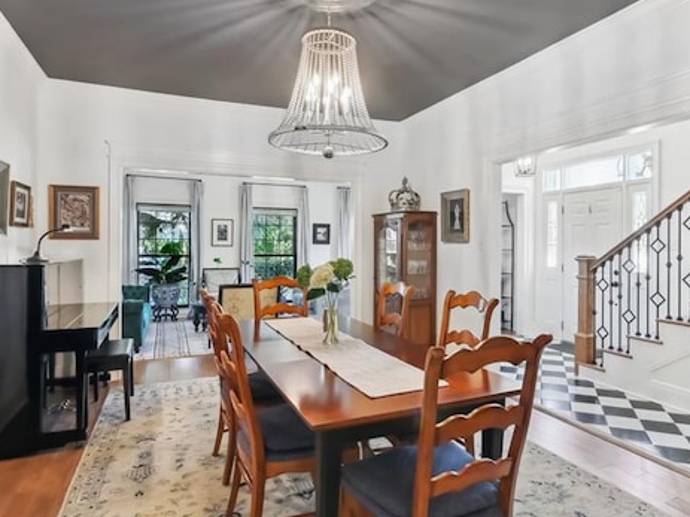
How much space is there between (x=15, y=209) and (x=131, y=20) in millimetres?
1648

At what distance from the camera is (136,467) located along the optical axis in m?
2.80

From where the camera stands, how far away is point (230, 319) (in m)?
1.78

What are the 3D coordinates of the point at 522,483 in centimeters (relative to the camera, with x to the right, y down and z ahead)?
(97, 123, 254)

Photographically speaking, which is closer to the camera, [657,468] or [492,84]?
[657,468]

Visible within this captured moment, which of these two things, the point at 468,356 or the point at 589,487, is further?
the point at 589,487

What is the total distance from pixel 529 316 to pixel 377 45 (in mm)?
4695

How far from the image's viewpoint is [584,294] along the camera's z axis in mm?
4717

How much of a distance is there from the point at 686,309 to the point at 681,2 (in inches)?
126

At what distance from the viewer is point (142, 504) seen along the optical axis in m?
2.40

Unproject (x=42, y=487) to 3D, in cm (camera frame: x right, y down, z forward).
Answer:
(-158, 120, 262)

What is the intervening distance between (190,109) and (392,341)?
135 inches

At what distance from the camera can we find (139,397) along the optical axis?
158 inches

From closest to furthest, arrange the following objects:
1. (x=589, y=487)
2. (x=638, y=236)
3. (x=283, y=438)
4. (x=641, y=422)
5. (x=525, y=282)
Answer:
(x=283, y=438), (x=589, y=487), (x=641, y=422), (x=638, y=236), (x=525, y=282)

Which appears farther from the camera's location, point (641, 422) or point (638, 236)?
point (638, 236)

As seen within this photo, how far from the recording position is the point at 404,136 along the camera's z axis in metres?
5.46

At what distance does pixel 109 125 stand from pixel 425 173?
10.3 ft

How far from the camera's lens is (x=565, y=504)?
2.32m

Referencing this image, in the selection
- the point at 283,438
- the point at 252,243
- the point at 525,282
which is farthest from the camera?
the point at 252,243

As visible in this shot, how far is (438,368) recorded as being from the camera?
4.20 ft

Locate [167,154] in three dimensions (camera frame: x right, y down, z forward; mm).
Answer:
(-1721, -1024, 4714)

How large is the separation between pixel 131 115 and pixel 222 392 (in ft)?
11.0

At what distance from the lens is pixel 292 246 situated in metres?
9.78
